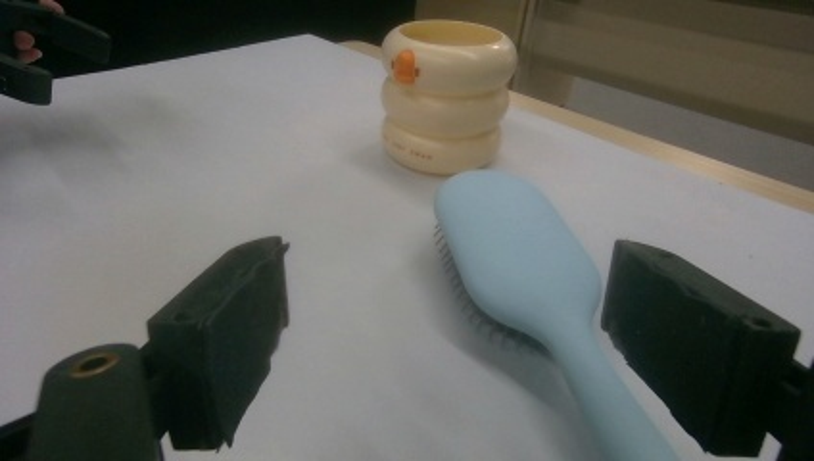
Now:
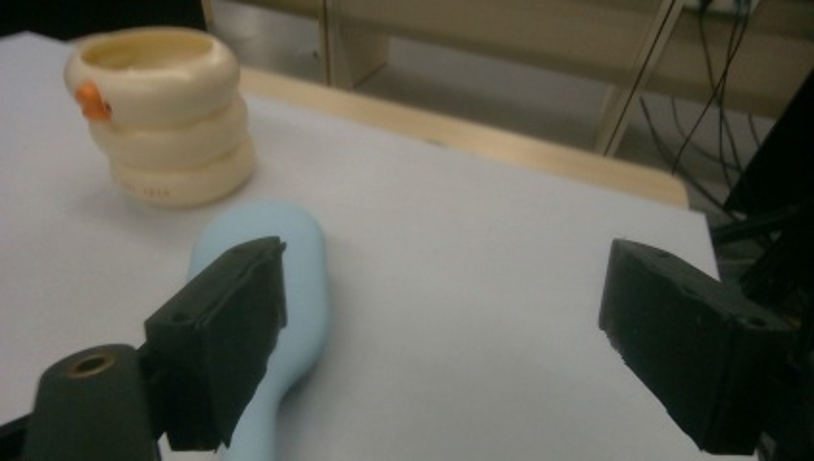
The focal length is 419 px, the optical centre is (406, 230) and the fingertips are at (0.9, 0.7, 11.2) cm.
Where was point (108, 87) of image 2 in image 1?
[419, 55]
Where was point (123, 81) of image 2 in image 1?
[430, 52]
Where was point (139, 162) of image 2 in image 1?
[413, 125]
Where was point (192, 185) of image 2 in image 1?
[449, 155]
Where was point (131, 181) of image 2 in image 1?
[400, 141]
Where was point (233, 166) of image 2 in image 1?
[483, 147]
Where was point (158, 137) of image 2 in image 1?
[440, 105]
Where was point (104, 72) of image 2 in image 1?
[419, 42]
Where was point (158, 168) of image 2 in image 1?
[428, 133]
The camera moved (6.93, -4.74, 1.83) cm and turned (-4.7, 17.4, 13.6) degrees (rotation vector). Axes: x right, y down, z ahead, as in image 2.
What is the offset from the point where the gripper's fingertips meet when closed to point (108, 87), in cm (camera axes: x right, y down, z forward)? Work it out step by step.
Match in image 1: (419, 55)
Lens distortion: small
With the camera's turn undone = (419, 55) rotated by (4.7, -17.4, -13.6) degrees = (237, 20)
Parallax in x = 237 - 108 = 129 px
Pixels from centre = 237 - 406 = -169 px
Depth = (focal length * move right - pixels from centre * move ahead) / parallax = (419 * 6.93 - (-169) * 1.83) / 129 = (2903.67 - (-309.27)) / 129 = 3212.94 / 129 = 24.9 cm
Right of the camera ≈ -17.9 cm
Down from the camera ≈ -8.6 cm
Offset = (right, down, depth) - fingertips = (-17.9, -8.6, 24.9) - (0.9, 0.7, 11.2) = (-18.8, -9.3, 13.7) cm
Between the fingers? no
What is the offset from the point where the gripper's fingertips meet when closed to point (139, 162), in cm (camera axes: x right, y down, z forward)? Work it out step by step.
Match in image 1: (413, 125)
Lens distortion: small
With the camera's turn undone = (413, 125) rotated by (4.7, -17.4, -13.6) degrees = (250, 98)
Parallax in x = 250 - 139 = 111 px
Pixels from centre = 250 - 406 = -156 px
Depth = (focal length * move right - pixels from centre * move ahead) / parallax = (419 * 6.93 - (-156) * 1.83) / 111 = (2903.67 - (-285.48)) / 111 = 3189.15 / 111 = 28.7 cm
Right of the camera ≈ -18.5 cm
Down from the camera ≈ -4.7 cm
Offset = (right, down, depth) - fingertips = (-18.5, -4.7, 28.7) - (0.9, 0.7, 11.2) = (-19.4, -5.4, 17.5) cm
Between the fingers? no
